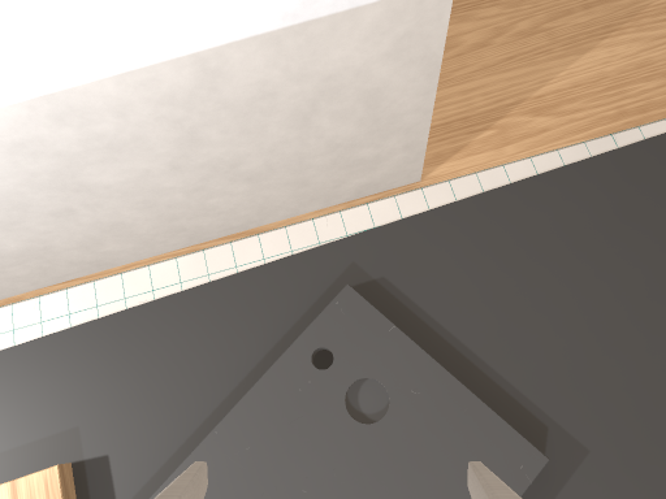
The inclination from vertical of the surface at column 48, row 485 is 90°.
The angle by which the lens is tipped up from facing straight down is 19°.
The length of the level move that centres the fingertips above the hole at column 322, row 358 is 5 cm.
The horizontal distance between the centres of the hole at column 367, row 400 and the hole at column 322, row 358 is 3 cm.
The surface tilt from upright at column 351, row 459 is 90°.
